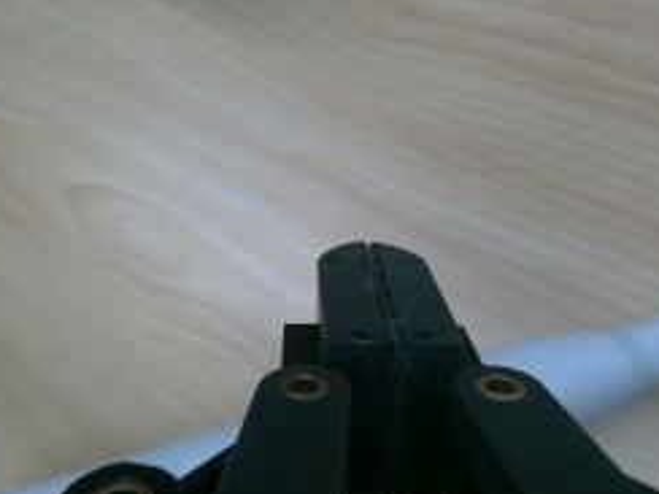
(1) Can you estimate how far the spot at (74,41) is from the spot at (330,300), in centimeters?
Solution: 16.5 cm.
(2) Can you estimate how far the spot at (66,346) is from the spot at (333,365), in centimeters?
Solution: 10.7 cm.
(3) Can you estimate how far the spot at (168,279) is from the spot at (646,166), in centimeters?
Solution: 13.6 cm.
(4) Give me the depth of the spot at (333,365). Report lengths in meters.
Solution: 0.079 m.
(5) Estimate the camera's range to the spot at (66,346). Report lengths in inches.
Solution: 6.2 in.
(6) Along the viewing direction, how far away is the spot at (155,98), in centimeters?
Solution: 18.8 cm.
